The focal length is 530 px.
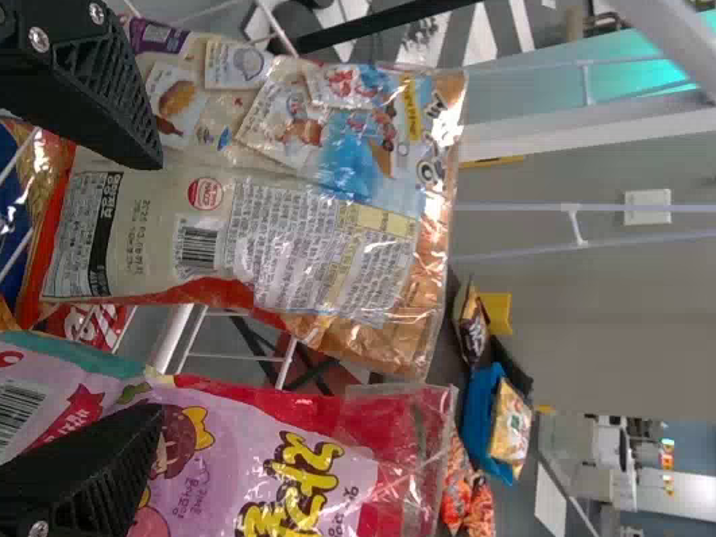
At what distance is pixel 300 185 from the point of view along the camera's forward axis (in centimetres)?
23.9

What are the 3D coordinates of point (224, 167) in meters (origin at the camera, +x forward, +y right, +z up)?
(0.235, -0.058, 0.044)

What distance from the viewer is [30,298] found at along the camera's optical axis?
0.905ft

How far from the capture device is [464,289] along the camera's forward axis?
1281 millimetres

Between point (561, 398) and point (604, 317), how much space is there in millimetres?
601

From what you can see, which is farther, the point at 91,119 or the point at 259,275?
the point at 259,275

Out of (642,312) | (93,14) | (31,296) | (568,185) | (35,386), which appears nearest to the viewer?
(93,14)

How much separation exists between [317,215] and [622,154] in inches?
64.83

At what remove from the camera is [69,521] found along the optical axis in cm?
11.7

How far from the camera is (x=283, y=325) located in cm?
25.9

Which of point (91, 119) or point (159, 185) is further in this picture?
point (159, 185)

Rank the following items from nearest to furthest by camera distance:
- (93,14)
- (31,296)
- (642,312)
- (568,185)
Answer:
(93,14)
(31,296)
(642,312)
(568,185)

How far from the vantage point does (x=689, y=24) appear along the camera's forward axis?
214 mm

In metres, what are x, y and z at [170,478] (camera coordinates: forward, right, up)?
(0.178, -0.063, -0.071)

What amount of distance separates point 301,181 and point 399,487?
13.6 centimetres

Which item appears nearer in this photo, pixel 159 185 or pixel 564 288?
pixel 159 185

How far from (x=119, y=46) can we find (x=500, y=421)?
1.252 meters

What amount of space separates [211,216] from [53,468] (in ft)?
0.416

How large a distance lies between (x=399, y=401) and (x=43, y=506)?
14.2 cm

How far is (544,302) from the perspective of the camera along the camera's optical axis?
1.497 m

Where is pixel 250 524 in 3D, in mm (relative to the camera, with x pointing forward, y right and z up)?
(175, -36, -85)

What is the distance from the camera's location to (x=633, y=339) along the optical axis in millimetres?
1448

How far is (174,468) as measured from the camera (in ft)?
0.591
